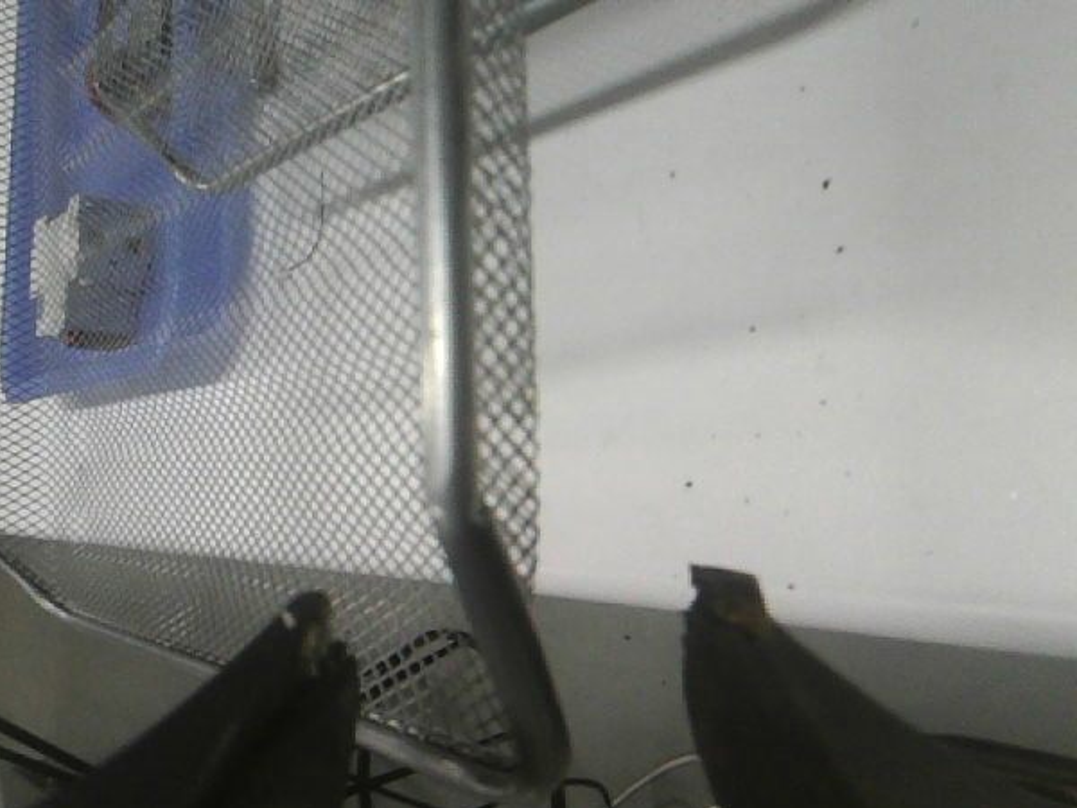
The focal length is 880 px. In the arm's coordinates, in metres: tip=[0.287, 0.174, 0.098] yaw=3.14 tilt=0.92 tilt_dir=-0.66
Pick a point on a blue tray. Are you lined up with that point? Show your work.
Blue tray: at (201, 268)
Going straight down, the gripper lands at: (859, 606)
Offset right in the image ≈ -0.273 m
Offset up in the image ≈ 0.136 m
Image right, in the arm's axes = (cos(yaw), sin(yaw)) = (cos(3.14), sin(3.14)) = (-1.000, 0.002)
Image up, in the arm's axes = (-sin(yaw), cos(yaw)) = (-0.002, -1.000)
Move = offset right × image right + offset up × image up = -0.273 × (-1.000, 0.002) + 0.136 × (-0.002, -1.000) = (0.273, -0.137) m
Target = tip + move = (0.287, 0.174) + (0.273, -0.137) = (0.560, 0.037) m
Distance to move = √(0.273² + (-0.137)²) = 0.305 m
Lined up (within 0.02 m)? 0.305 ≥ 0.02, so no
